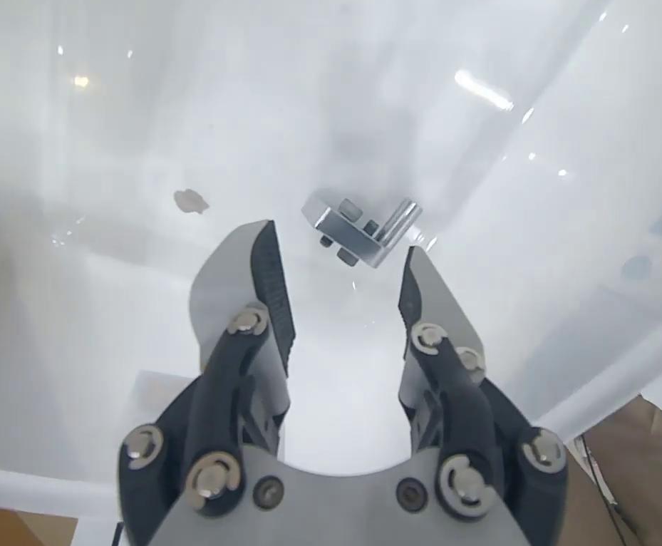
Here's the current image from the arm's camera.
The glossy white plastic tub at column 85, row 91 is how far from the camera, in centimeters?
Close to 11.0 centimeters.
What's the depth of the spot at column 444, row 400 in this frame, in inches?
The camera is 3.0 inches from the spot at column 444, row 400.
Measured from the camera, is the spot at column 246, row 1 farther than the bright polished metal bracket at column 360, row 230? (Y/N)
N
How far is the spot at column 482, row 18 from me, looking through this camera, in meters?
Depth: 0.113 meters.
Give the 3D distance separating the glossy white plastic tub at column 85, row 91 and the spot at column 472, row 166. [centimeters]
~15.4 centimeters
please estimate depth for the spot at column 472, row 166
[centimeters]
Maybe 14.8 centimeters.
